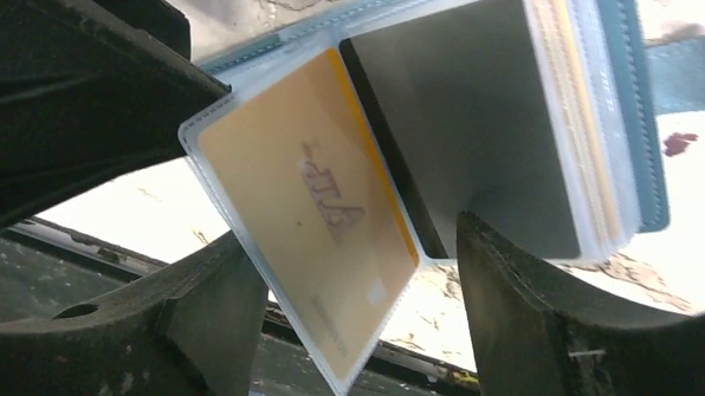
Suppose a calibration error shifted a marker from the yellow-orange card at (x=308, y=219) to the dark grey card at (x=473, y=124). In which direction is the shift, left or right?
right
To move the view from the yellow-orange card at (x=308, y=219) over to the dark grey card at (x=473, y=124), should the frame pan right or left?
right
